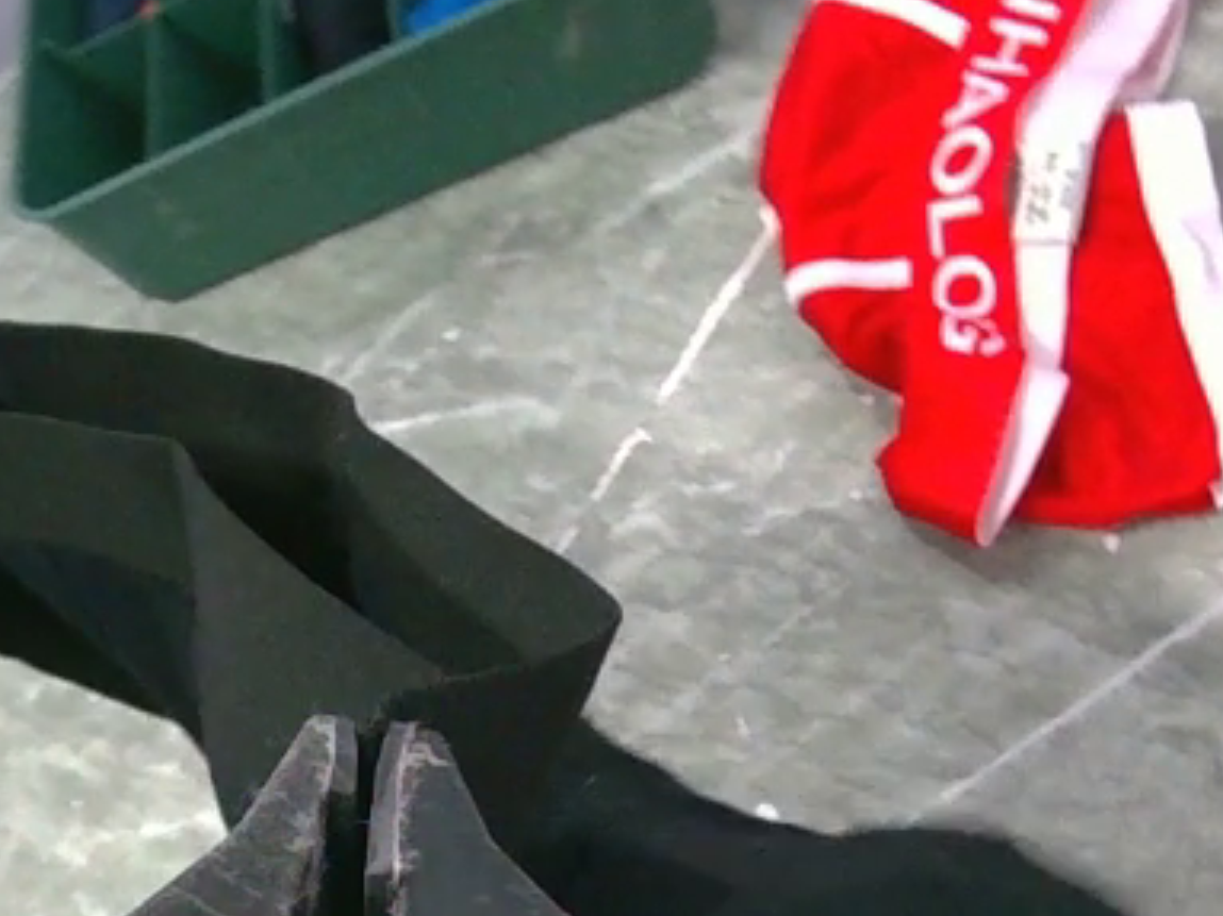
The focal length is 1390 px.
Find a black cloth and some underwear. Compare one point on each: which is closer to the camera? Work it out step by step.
Black cloth: pixel (119, 499), depth: about 25.7 cm
Underwear: pixel (1096, 413), depth: about 41.4 cm
Depths: 25.7 < 41.4
Answer: black cloth
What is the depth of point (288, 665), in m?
0.204
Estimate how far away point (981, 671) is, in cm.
41.7
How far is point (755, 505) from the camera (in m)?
0.473
